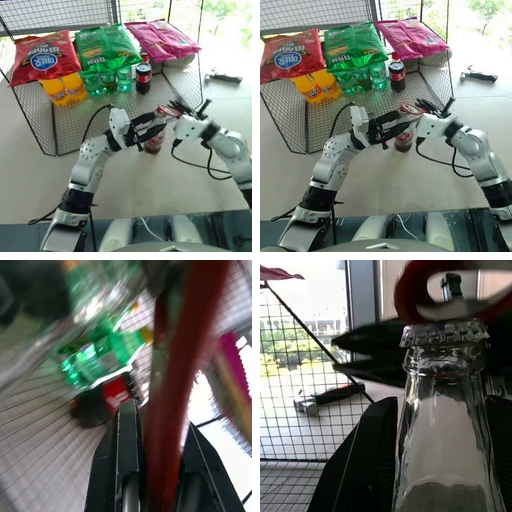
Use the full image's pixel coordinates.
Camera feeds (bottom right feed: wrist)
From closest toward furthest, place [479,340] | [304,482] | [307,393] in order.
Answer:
[479,340] < [304,482] < [307,393]

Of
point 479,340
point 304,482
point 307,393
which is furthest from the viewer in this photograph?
point 307,393

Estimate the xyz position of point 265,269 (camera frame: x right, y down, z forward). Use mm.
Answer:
(-93, -90, 219)

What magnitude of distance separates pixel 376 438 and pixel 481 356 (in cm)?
4.2

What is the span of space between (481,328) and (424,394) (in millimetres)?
28

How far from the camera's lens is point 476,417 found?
0.087 metres

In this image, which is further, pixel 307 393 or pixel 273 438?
pixel 307 393

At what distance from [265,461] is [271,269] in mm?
224

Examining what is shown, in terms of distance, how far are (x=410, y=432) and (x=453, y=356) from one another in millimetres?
30

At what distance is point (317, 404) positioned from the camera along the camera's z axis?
532 millimetres

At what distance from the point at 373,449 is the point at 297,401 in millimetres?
464

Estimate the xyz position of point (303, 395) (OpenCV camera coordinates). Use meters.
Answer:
(-0.156, 0.019, 0.540)

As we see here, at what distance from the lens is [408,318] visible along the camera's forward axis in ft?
0.286

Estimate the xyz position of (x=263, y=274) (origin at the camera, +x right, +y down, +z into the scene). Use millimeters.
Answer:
(-96, -88, 224)

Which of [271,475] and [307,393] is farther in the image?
[307,393]

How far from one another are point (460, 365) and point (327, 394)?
0.482 m

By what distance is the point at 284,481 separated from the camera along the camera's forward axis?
30.0cm

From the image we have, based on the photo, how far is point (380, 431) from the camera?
8.1cm

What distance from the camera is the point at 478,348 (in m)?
0.081

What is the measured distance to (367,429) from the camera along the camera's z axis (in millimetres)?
82

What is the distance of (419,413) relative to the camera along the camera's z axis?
0.092 meters

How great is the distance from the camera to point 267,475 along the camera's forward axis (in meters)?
0.315
